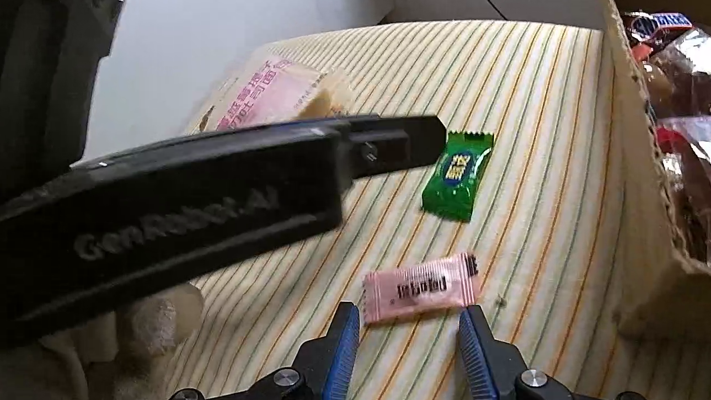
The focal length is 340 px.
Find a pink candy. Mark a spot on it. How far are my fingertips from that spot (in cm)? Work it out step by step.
Where the fingertips would meet: at (408, 321), depth ≈ 12.9 cm
Pink candy: at (442, 283), depth ≈ 13.0 cm
Forward = object depth - fingertip depth = 13.0 - 12.9 = 0.1 cm
Right of the fingertips ≈ 1.3 cm
Down from the fingertips ≈ -1.5 cm
Total distance = sqrt(forward^2 + right^2 + down^2) = sqrt(0.1^2 + 1.3^2 + (-1.5)^2) = 2.0 cm
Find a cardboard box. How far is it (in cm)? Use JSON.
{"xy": [674, 288], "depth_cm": 5.8}
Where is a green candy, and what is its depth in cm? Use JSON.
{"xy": [451, 188], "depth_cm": 15.2}
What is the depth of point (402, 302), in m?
0.13
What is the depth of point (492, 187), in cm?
15.0
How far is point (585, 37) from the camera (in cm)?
18.3
